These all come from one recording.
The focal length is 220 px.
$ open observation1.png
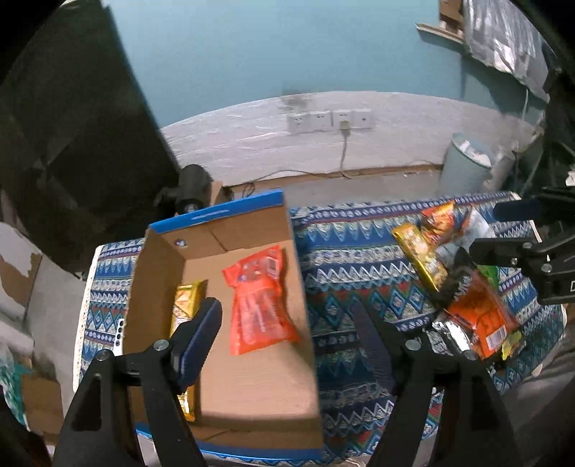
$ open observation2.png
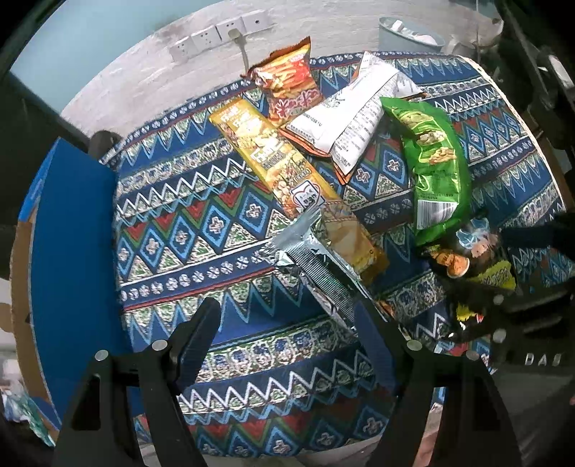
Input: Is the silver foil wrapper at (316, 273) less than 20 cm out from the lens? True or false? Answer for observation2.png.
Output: true
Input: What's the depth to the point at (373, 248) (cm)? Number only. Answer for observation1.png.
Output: 34.2
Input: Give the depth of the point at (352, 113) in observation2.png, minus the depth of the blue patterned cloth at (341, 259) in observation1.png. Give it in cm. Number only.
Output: -17.2
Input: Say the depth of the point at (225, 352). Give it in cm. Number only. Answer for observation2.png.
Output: 16.1
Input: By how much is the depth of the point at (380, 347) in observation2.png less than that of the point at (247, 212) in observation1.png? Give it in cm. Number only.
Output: 23.1
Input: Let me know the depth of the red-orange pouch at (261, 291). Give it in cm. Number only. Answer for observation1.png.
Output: 28.4
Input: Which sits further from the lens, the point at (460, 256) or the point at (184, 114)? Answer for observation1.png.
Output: point at (184, 114)
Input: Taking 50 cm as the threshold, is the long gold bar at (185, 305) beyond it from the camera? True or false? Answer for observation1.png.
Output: false
